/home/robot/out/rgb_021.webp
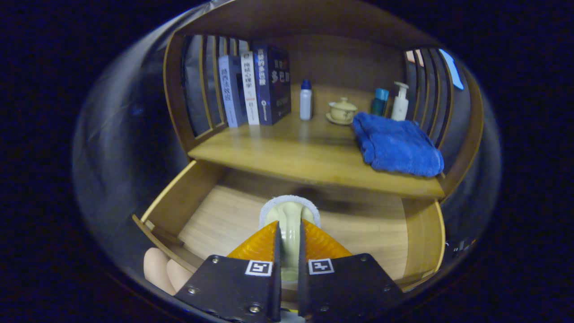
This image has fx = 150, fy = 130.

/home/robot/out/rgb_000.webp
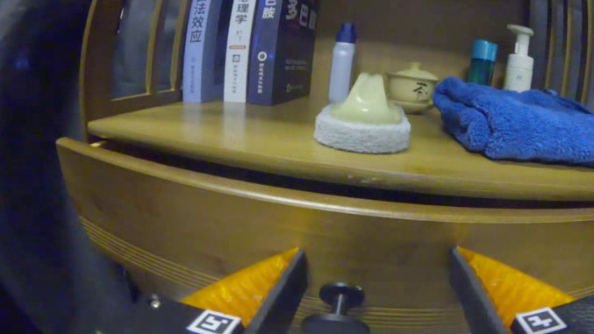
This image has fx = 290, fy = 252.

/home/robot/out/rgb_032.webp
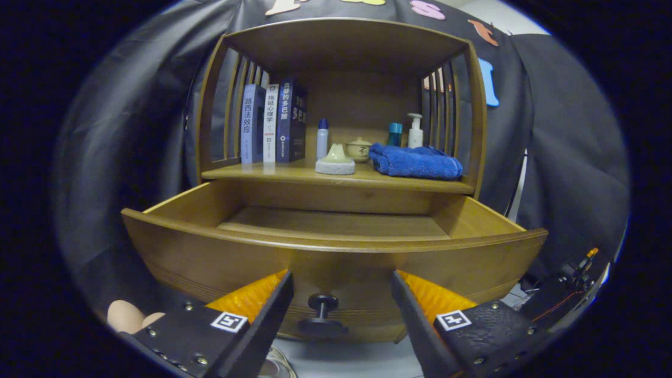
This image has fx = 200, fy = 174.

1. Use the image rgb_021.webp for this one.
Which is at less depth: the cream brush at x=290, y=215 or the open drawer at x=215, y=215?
I'd say the cream brush.
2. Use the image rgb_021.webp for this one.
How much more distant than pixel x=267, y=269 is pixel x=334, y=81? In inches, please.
Depth difference is 12.3 inches.
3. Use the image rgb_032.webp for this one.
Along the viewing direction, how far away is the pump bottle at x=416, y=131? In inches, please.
About 20.7 inches from the camera.
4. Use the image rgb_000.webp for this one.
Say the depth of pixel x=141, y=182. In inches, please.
Roughly 6.7 inches from the viewpoint.
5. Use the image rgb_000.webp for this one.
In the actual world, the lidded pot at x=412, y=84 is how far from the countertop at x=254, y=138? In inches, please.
roughly 9.5 inches
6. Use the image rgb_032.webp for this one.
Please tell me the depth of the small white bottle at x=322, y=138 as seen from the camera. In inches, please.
Looks like 21.2 inches.
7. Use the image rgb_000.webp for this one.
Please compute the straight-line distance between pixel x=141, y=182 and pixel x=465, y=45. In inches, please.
My estimate is 19.8 inches.
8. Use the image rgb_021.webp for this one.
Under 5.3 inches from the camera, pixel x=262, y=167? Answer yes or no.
no
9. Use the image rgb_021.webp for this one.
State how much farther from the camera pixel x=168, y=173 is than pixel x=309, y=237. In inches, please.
About 17.0 inches.
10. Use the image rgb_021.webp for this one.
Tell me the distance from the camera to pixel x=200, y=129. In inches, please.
Pixel x=200, y=129 sits about 22.8 inches away.
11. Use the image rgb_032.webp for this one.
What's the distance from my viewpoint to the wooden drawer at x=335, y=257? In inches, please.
Its depth is about 5.1 inches.
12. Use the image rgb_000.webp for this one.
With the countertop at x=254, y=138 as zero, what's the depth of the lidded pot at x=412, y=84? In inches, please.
4.7 inches behind.
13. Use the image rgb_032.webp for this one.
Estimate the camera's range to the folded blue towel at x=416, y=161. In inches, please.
About 13.5 inches from the camera.
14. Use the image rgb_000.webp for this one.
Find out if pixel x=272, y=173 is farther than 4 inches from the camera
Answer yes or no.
yes
